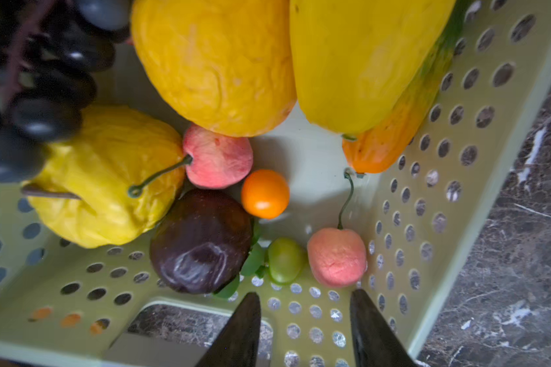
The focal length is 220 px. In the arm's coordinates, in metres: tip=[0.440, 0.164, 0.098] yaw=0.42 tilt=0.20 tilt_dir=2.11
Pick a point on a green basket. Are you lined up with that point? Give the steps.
Green basket: pixel (469, 173)
Spot straight below the gripper: (305, 217)
Offset right in the picture ≈ 0.068 m
Offset up in the picture ≈ 0.052 m
Picture right, in the arm's axes = (cos(yaw), sin(yaw)) = (cos(0.42), sin(0.42)) = (0.913, 0.408)
Picture up, in the arm's axes = (-sin(yaw), cos(yaw)) = (-0.408, 0.913)
Move = offset right × picture right + offset up × picture up = 0.068 × (0.913, 0.408) + 0.052 × (-0.408, 0.913) = (0.041, 0.075) m
Goal = tip + move = (0.440, 0.164) + (0.041, 0.075) = (0.481, 0.239) m
Length of the move = √(0.041² + 0.075²) = 0.085 m
Lined up (within 0.02 m)? 0.085 ≥ 0.02, so no
